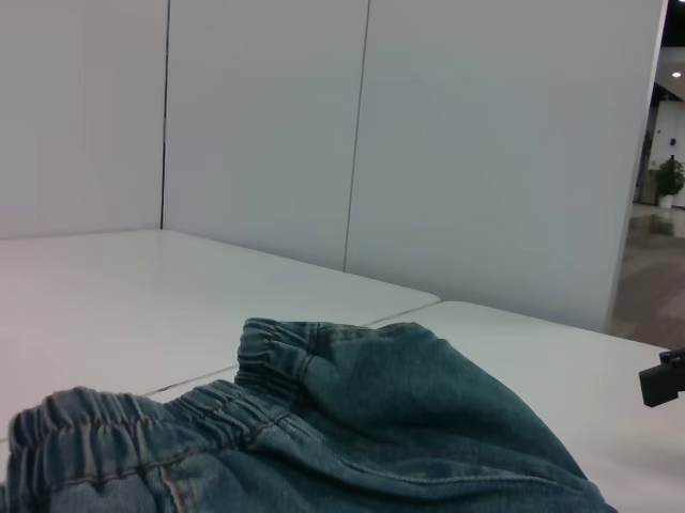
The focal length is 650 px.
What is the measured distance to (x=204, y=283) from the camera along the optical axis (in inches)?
32.60

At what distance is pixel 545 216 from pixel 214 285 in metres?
0.432

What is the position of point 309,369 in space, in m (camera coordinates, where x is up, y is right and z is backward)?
(-0.061, -0.014, -0.364)

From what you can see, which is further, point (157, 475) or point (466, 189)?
point (466, 189)

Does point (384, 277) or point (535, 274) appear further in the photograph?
point (384, 277)

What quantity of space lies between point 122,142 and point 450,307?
2.060 feet

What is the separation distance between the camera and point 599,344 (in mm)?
732

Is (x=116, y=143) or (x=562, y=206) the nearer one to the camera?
(x=562, y=206)

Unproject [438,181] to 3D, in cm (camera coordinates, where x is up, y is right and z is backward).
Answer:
(11.1, 14.4, -91.3)

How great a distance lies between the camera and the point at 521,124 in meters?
0.848

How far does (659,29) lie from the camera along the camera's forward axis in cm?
76.2

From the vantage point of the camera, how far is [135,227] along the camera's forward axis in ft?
3.784

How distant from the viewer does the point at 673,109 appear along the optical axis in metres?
3.418

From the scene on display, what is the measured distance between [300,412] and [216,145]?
0.832 metres

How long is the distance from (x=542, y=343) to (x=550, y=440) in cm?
37.5

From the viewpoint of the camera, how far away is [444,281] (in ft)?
3.016

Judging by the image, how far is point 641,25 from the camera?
767 mm

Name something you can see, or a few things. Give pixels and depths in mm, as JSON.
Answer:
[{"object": "waist", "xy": [128, 422], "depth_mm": 282}, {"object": "shorts", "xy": [354, 426], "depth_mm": 354}]
